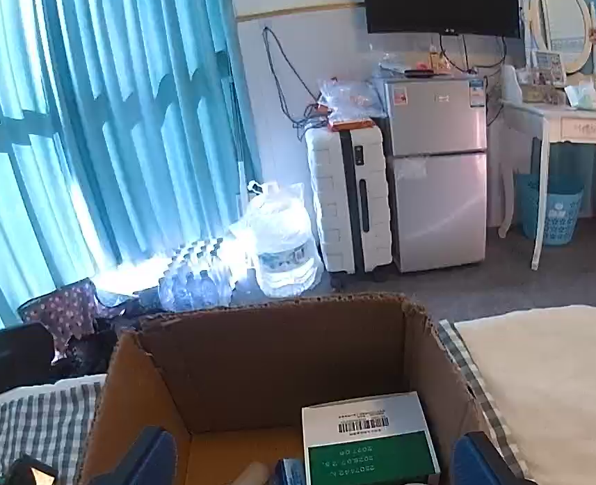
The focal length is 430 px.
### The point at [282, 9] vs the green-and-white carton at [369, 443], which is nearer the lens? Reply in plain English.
Of the point at [282, 9] and the green-and-white carton at [369, 443], the shallower in depth is the green-and-white carton at [369, 443].

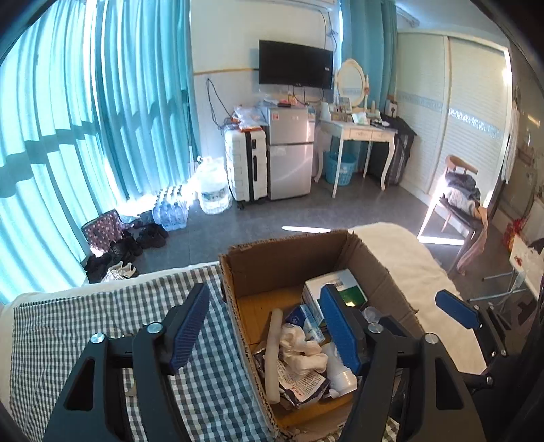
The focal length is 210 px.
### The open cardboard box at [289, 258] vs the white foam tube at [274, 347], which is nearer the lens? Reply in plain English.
Of the open cardboard box at [289, 258] and the white foam tube at [274, 347], the shallower in depth is the white foam tube.

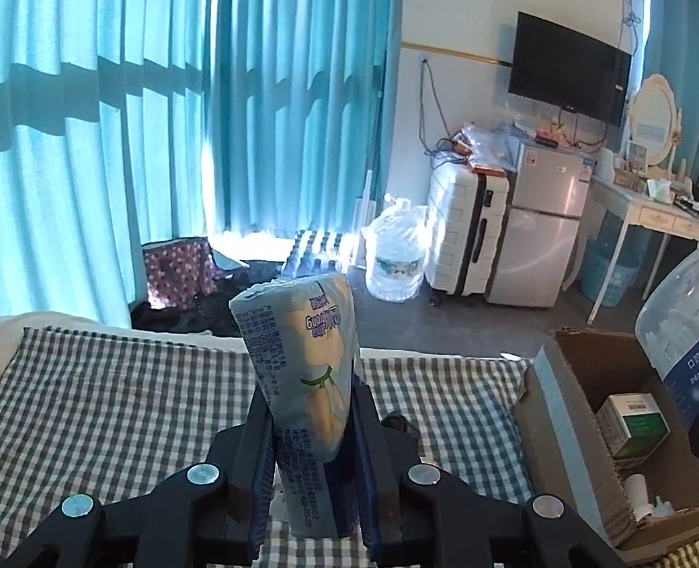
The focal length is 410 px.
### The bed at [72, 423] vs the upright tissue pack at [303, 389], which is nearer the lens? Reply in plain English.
Of the bed at [72, 423] and the upright tissue pack at [303, 389], the shallower in depth is the upright tissue pack.

